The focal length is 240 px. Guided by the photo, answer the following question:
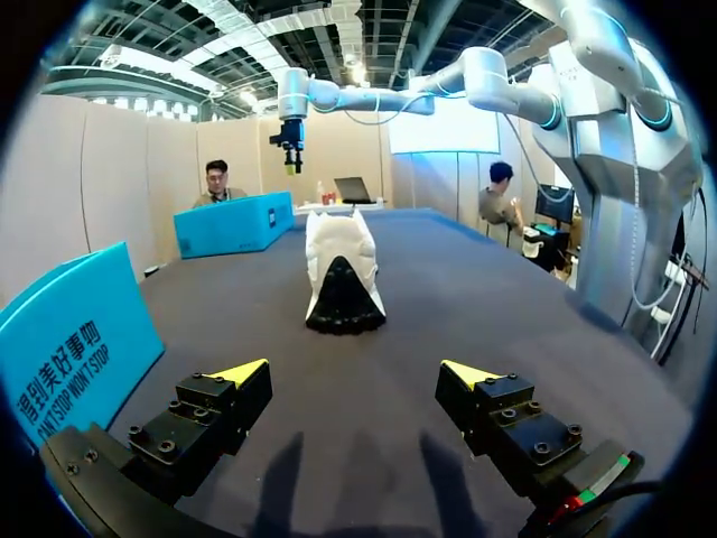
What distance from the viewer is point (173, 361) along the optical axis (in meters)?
0.198

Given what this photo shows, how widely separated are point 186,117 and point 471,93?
19.130 feet

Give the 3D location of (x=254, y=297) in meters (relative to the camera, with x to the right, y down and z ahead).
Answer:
(-0.158, 0.035, 0.345)

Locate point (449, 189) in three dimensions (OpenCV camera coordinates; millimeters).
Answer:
(961, -871, 2193)

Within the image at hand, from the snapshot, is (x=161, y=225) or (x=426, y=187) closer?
(x=161, y=225)

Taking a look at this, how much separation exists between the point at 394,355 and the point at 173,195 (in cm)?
250.2

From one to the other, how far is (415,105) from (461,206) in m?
1.729

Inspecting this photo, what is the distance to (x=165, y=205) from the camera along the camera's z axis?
5.283 feet

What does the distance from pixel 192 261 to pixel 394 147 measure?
2.050m

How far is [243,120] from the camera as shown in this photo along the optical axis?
219.1 cm

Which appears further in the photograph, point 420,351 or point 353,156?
point 353,156

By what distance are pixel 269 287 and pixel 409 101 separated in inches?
32.80

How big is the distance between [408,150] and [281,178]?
1490 mm

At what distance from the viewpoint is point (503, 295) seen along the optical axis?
1.017 ft

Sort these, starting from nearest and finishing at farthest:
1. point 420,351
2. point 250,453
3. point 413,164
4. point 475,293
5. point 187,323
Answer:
point 250,453 → point 420,351 → point 187,323 → point 475,293 → point 413,164

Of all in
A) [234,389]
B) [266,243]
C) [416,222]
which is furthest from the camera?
[416,222]

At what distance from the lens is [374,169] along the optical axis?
92.69 inches

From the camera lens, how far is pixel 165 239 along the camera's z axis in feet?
5.475

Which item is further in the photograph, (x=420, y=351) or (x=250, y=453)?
(x=420, y=351)

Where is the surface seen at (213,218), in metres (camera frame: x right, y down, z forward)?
(-0.388, -0.154, 0.547)

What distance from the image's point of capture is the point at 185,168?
5.932 ft

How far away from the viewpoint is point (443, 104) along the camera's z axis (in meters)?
1.550

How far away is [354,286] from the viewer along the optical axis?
240mm
